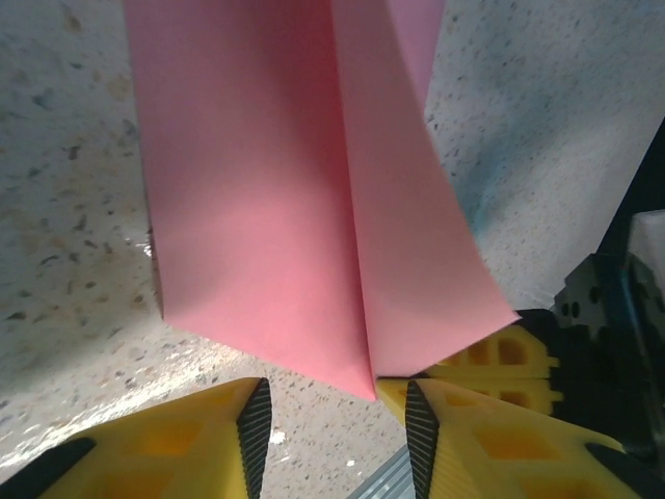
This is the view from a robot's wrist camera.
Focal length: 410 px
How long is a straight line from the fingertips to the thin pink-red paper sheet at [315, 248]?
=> 2.0 in
